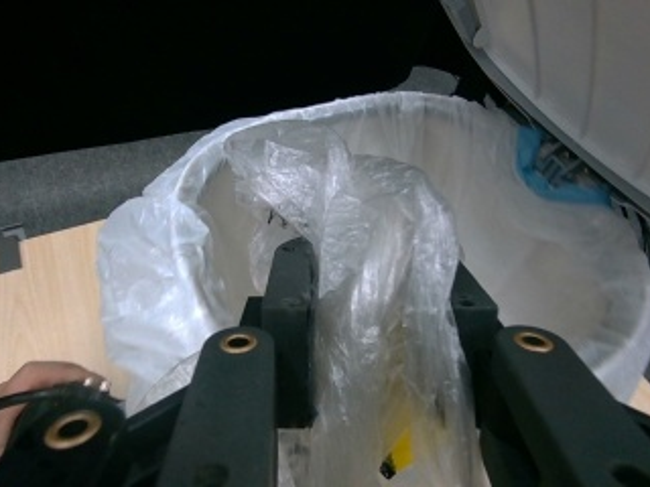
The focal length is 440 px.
Q: Between the spot at x=413, y=61 and the spot at x=143, y=210, which is nearer the lens? Tell me briefly.
A: The spot at x=143, y=210, by the look of it.
Q: Find the distance between the spot at x=557, y=372 and the camera. Use m. Tell me briefly.
A: Close to 0.064 metres.
Q: Tell me whether the spot at x=604, y=136 is closer to the camera than the spot at x=429, y=325. Yes or no?
A: No.
Q: Could you estimate how far the spot at x=638, y=157 is from the camera? Use m. Tell me briefly.
A: Close to 0.190 metres.
Q: the depth at the spot at x=594, y=350? Use m. Tell me briefly.
A: Approximately 0.182 metres.
